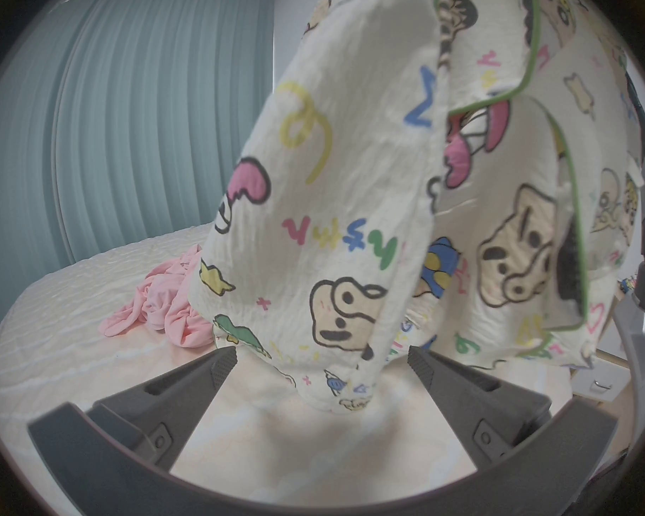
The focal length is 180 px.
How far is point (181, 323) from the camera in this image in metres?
0.178

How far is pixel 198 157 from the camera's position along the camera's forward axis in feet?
3.381

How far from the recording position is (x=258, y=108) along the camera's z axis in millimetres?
1227

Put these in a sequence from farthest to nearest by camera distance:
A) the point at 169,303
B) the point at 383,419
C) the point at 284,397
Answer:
the point at 169,303
the point at 284,397
the point at 383,419

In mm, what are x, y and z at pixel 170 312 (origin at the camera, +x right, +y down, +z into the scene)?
(-212, 76, 204)

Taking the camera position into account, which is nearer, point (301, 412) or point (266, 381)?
point (301, 412)

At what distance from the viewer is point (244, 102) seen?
44.66 inches

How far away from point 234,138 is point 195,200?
0.585m

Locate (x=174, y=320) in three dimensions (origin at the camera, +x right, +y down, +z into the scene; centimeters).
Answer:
(-19.4, 8.2, 19.3)

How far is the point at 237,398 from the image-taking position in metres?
0.146

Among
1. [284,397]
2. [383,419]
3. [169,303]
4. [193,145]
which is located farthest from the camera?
[193,145]

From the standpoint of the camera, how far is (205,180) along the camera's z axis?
1.123 m

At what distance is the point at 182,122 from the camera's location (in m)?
0.857

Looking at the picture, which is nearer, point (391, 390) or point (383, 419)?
point (383, 419)

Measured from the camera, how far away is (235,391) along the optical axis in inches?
6.01

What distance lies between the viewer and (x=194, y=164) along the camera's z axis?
1.034 m

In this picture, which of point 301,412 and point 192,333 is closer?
point 301,412

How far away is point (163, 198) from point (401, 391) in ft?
4.870

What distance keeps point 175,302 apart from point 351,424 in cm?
26.5

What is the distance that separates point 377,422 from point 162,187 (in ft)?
4.891

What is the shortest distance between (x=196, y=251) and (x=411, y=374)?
0.363m

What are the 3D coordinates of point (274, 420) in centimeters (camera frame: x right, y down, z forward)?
(-4.3, 14.7, 12.9)
